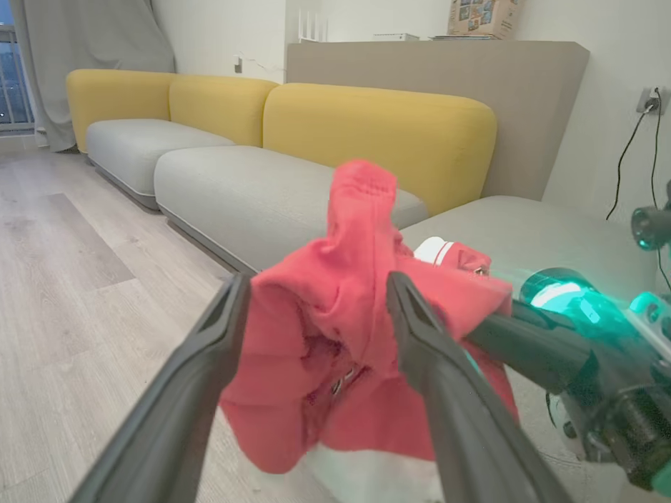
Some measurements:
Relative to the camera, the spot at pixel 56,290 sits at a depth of 1.12m.
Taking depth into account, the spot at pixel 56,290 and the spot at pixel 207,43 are 2.26m apart.
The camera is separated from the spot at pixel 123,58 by 2.79m.
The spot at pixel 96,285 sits 1.16m from the camera.
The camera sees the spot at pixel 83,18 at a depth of 2.58m.
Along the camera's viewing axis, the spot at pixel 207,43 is 2.58m out.
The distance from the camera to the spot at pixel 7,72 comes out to 2.61m.
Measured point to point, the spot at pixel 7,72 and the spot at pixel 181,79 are 1.56m apart.
